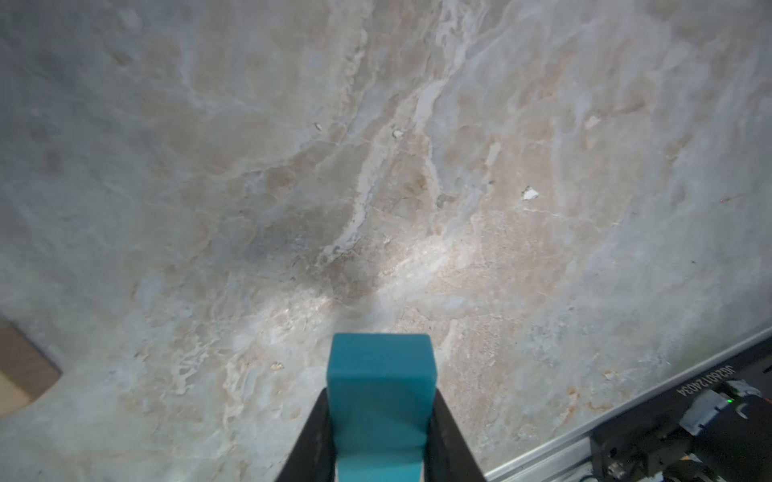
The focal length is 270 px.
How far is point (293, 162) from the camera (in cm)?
11.2
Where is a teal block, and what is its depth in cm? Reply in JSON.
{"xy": [382, 368], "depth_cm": 7.2}
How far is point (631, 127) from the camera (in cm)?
13.9
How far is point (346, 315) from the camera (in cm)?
13.8
